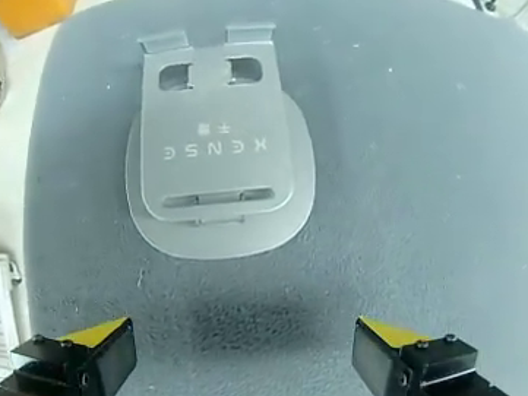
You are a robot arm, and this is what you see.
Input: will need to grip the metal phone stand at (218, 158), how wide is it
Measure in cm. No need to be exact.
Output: 9 centimeters.
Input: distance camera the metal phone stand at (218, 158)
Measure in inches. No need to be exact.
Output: 5 inches.
